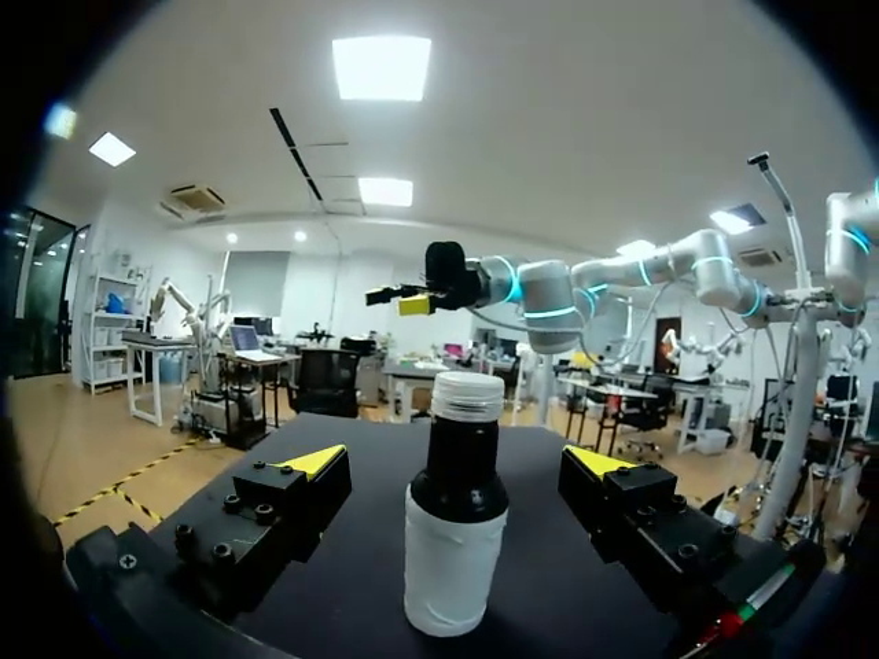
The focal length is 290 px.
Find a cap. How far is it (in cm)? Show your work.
Location: (464, 397)
Opposite edges: (432, 393), (502, 401)
Apparent size = sqrt((502 - 432)**2 + (401 - 393)**2) = 70 px
True size ~ 3.7 cm
Depth = focal length * true size / apparent size = 290 * 3.7 / 70 = 15.3 cm
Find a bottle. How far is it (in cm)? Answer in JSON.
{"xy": [456, 500], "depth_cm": 13.7}
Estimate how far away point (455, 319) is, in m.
4.878
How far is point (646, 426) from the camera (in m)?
2.746
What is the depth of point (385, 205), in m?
3.115
